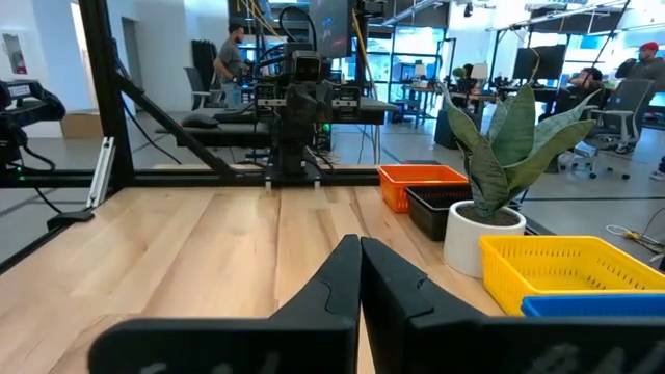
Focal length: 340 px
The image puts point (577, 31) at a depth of 4.18 metres.
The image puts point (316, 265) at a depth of 0.45 metres.
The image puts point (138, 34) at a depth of 4.58 metres.
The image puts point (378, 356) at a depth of 0.08 metres.
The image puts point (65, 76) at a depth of 4.00 metres.
